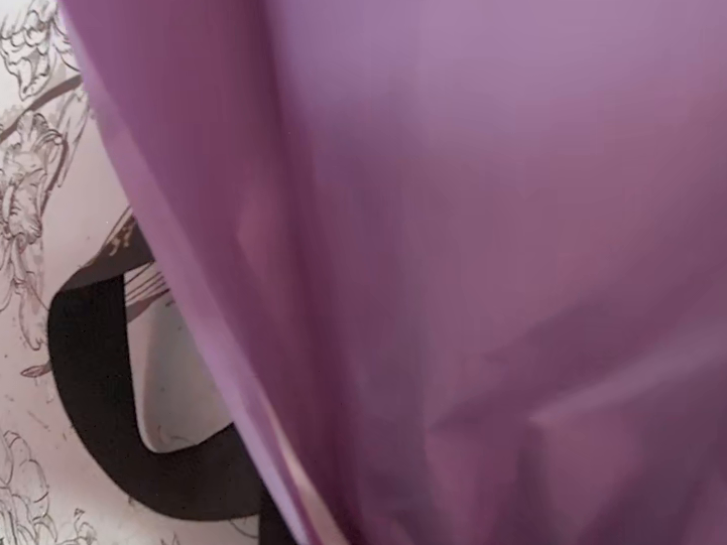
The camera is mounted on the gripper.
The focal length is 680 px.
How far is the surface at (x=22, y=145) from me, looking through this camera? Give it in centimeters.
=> 26.0 cm
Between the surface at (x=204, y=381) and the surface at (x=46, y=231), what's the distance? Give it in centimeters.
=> 10.1 cm
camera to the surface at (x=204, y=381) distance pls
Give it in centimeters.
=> 19.9 cm
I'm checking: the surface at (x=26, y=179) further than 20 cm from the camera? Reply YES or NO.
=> YES
